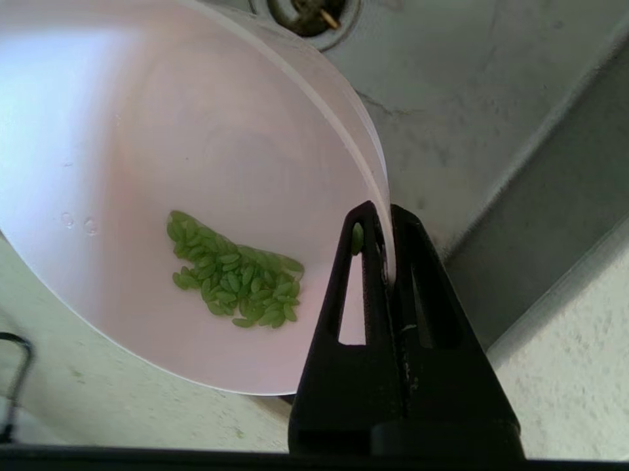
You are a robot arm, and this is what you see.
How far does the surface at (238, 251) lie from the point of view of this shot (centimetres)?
21.4
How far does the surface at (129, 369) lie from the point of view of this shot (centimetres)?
38.3
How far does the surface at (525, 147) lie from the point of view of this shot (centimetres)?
38.1
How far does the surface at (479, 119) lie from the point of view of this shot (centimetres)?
39.2
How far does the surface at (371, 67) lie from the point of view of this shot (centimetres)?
42.0
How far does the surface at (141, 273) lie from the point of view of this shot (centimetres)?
20.9
